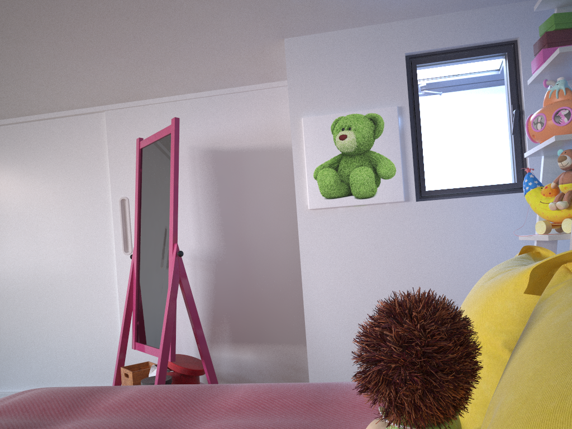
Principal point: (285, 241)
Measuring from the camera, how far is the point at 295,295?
2.78 meters

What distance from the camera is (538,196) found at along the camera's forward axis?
5.62 ft

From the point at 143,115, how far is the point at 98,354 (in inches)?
58.4

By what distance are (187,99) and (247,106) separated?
0.36m

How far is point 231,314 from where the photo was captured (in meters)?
2.85

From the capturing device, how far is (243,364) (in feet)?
9.31

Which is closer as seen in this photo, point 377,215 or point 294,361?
point 377,215

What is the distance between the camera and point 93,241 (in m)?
3.04

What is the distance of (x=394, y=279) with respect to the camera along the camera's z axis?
2.31m

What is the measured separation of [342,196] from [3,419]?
160cm

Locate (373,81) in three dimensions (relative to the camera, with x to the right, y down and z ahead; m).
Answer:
(0.41, -0.75, 2.32)

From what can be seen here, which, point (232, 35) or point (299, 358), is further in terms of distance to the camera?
point (299, 358)

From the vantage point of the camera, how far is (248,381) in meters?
2.83

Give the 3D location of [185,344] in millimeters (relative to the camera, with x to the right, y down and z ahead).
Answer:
(-589, 603, 2905)

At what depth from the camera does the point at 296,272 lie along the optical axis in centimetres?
277

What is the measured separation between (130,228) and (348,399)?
2.11m

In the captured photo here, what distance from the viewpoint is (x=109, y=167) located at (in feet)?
9.80

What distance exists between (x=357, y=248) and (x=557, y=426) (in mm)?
1966

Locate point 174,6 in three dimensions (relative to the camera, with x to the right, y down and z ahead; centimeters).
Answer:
(-49, -103, 216)

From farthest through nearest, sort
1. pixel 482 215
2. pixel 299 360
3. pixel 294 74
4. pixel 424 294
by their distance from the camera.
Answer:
pixel 299 360
pixel 294 74
pixel 482 215
pixel 424 294

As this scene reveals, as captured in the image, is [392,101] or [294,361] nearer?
[392,101]

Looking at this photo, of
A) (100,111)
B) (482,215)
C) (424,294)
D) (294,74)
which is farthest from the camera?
(100,111)

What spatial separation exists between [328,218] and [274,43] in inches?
35.6
